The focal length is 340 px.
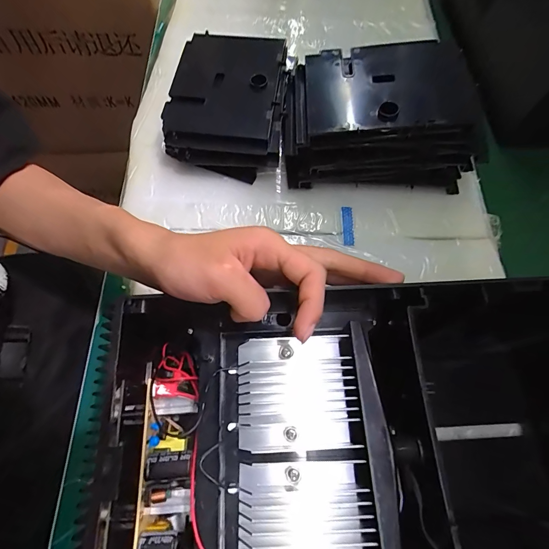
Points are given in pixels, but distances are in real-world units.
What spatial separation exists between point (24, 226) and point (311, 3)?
0.567 m

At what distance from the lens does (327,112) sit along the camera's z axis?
1.203ft

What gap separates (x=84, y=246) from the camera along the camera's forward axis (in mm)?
253

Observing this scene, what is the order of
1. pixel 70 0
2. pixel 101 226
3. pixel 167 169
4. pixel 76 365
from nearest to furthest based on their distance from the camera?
1. pixel 101 226
2. pixel 76 365
3. pixel 167 169
4. pixel 70 0

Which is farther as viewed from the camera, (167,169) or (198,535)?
(167,169)

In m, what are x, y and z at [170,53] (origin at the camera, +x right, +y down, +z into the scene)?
(-0.171, -0.363, 0.554)

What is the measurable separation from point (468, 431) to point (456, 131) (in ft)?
0.925

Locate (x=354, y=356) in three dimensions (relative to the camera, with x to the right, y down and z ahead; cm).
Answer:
(4.9, 5.1, 20.9)

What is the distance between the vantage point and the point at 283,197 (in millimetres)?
397

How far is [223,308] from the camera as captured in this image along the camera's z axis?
23.7 centimetres

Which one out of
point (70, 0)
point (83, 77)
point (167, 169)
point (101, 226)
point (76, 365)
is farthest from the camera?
point (83, 77)

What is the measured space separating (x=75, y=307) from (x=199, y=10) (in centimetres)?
52.9

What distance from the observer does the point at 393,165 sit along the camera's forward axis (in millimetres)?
366

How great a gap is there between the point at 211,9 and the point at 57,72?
30.7cm

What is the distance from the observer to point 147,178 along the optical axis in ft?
1.304

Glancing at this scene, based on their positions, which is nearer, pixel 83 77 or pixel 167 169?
pixel 167 169

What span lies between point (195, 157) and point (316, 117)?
5.54 inches

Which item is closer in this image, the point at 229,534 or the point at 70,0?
the point at 229,534

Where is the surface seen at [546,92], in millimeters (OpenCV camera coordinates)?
(294, -197, 364)

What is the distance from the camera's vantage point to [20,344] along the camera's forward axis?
0.322 metres

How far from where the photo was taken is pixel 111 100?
67.8cm

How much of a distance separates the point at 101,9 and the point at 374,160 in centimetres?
50.2

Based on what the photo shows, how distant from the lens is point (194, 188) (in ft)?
1.298
